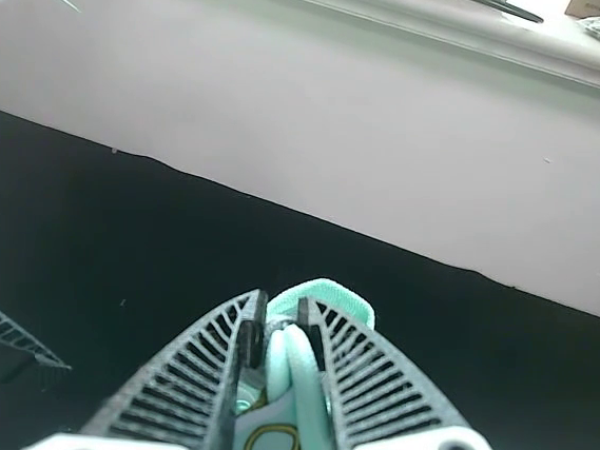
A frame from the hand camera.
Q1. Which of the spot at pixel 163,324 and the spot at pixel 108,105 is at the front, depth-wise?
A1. Looks like the spot at pixel 163,324.

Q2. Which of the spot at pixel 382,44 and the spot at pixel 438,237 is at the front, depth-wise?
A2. Looks like the spot at pixel 382,44.

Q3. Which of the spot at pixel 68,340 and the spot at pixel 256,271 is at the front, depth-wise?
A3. Looks like the spot at pixel 68,340.

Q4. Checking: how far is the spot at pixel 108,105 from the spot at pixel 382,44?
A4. Straight line: 34.2 centimeters.

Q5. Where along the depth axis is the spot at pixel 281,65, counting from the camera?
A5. Depth: 46.7 centimeters.

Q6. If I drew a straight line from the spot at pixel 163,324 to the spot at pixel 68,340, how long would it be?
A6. That's roughly 7.7 centimeters.

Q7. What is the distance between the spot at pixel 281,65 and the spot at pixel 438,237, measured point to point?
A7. Best guess: 25.0 centimeters.

